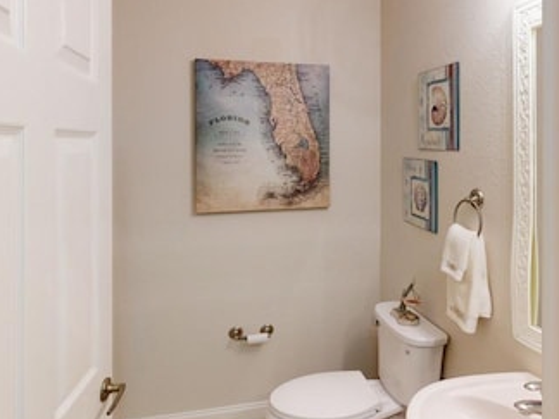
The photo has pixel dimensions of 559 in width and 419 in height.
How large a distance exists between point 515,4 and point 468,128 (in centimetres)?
42

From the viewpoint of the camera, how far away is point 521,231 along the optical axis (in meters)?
1.47

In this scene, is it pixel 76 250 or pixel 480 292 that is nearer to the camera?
pixel 76 250

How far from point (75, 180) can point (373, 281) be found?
1.96 m

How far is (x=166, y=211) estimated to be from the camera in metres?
2.53

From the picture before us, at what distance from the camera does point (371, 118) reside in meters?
2.71

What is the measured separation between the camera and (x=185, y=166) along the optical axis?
8.36 feet

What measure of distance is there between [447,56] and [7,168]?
1.67m

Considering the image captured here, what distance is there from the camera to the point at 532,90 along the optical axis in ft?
4.72

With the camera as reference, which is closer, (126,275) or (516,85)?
(516,85)

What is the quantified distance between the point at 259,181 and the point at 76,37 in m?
1.57

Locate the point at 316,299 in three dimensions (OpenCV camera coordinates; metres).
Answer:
(0.21, 0.49, 2.66)

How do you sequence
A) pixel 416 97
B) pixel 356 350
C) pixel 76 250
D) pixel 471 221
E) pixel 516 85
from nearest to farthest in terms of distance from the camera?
pixel 76 250 < pixel 516 85 < pixel 471 221 < pixel 416 97 < pixel 356 350

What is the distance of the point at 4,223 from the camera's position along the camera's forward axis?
29.7 inches

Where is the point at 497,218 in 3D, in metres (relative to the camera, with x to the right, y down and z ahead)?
(0.73, 0.03, 1.60)

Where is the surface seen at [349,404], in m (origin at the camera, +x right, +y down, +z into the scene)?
(0.28, 0.79, 1.94)

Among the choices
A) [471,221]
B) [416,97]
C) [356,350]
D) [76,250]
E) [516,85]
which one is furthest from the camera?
[356,350]

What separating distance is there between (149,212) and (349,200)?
103 centimetres

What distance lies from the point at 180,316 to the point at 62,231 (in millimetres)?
1660

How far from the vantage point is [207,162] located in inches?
99.4

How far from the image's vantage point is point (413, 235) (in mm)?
2298

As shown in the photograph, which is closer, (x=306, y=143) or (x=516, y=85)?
(x=516, y=85)

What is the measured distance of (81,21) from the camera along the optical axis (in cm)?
109
